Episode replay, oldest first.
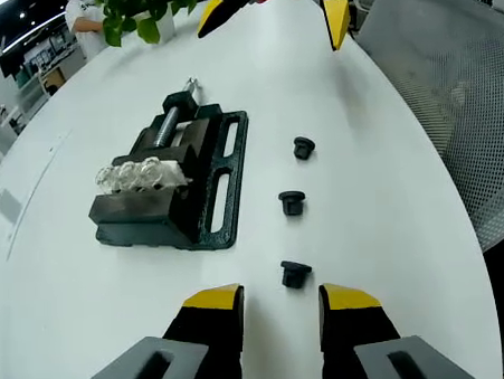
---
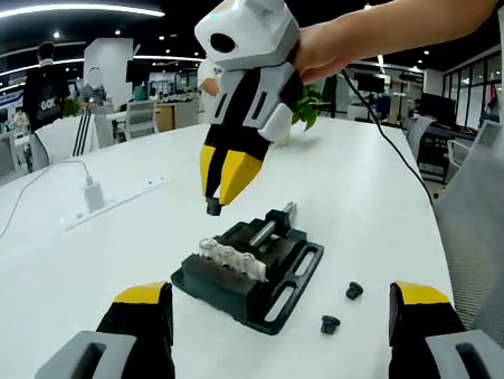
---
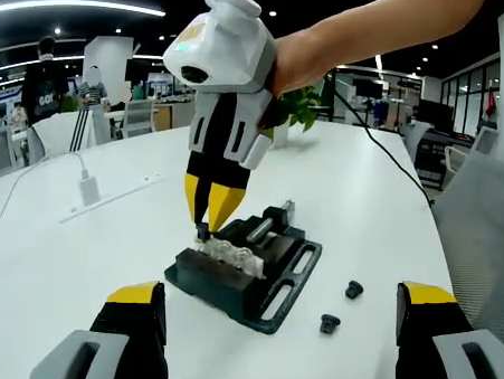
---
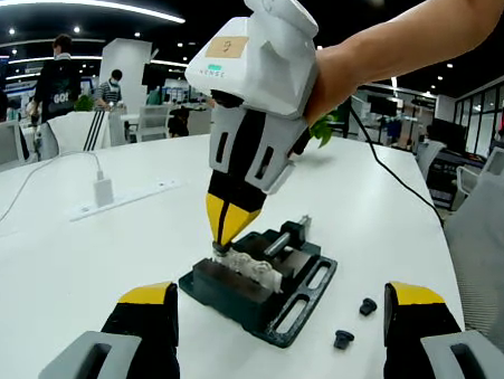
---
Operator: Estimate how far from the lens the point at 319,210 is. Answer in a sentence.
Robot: It's 482 mm away.
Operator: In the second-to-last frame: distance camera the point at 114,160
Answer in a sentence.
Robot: The point at 114,160 sits about 705 mm away.
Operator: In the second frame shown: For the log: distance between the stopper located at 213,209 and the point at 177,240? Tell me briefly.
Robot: 160 mm or so.
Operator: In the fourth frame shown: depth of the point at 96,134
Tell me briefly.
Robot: Close to 948 mm.
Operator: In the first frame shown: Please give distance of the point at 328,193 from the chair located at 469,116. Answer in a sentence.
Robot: That's roughly 180 mm.
